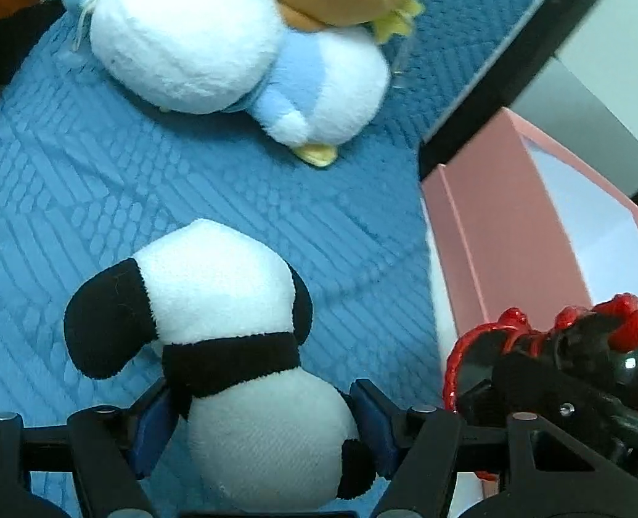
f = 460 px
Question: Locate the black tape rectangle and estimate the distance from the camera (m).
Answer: I don't see the black tape rectangle anywhere in the frame.

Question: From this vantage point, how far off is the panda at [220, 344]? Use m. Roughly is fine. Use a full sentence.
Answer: In this image, the depth of the panda at [220, 344] is roughly 0.13 meters.

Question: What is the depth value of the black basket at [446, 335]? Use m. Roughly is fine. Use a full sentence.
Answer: The camera can't see the black basket from here.

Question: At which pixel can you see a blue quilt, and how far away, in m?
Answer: [36, 209], 0.24 meters

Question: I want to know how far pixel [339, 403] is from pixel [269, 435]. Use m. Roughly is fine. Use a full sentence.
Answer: The estimated distance from pixel [269, 435] to pixel [339, 403] is 0.02 meters.

